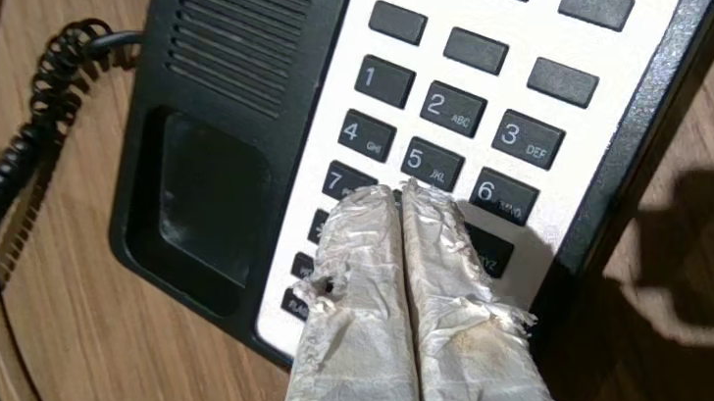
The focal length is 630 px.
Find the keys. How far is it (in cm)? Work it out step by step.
Position in the image: (457, 103)
Opposite edges: (426, 98), (479, 119)
Size in the image = √((479 − 426)² + (119 − 98)²) = 57 px
Physical size ≈ 1.4 cm
Depth = focal length × physical size / size in the image = 630 × 1.4 / 57 = 15.5 cm
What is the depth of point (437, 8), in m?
0.149
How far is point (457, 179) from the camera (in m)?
0.156
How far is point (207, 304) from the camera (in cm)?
21.1
